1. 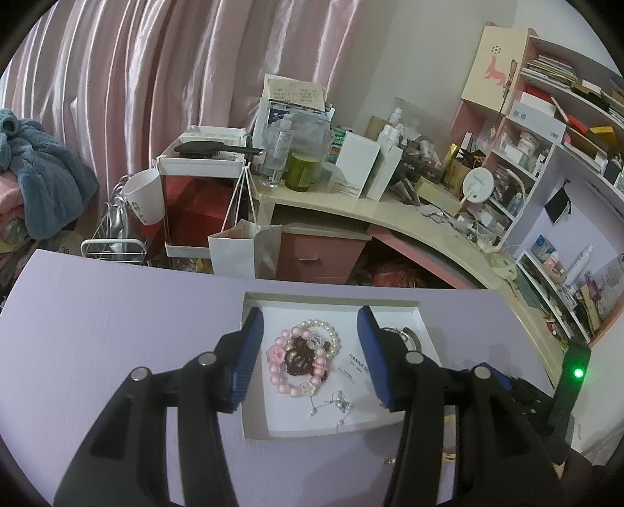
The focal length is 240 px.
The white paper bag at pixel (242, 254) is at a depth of 56.2 centimetres.
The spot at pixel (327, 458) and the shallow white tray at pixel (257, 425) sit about 8.4 centimetres from each other.
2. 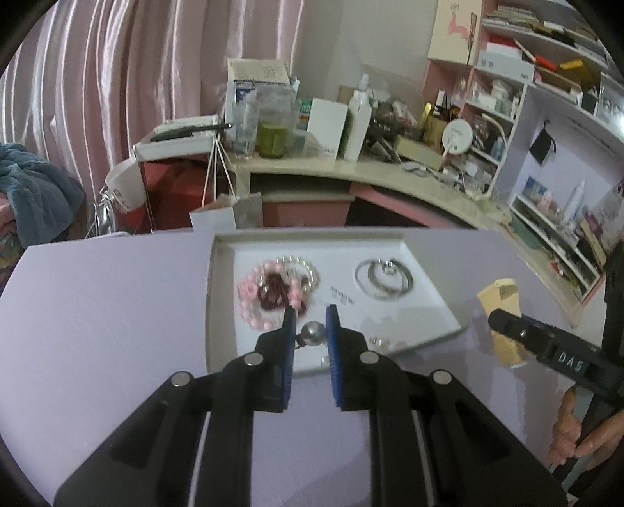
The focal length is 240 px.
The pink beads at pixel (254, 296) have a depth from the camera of 25.4 centimetres.
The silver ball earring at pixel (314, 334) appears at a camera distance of 11.5 centimetres.
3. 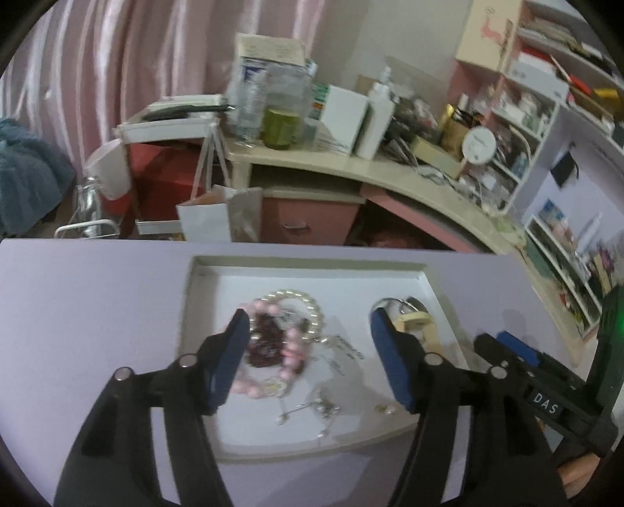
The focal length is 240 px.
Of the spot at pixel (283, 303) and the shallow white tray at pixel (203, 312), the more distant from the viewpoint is the spot at pixel (283, 303).
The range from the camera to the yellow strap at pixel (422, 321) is 22.3 centimetres.
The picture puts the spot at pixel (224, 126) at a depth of 50.6 centimetres.
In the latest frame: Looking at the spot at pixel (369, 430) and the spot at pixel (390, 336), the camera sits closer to the spot at pixel (390, 336).
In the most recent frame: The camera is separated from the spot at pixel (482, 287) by 35.2 centimetres.
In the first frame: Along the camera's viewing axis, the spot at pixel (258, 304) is 31.8 centimetres out.
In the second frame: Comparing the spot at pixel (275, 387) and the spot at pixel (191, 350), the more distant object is the spot at pixel (191, 350).
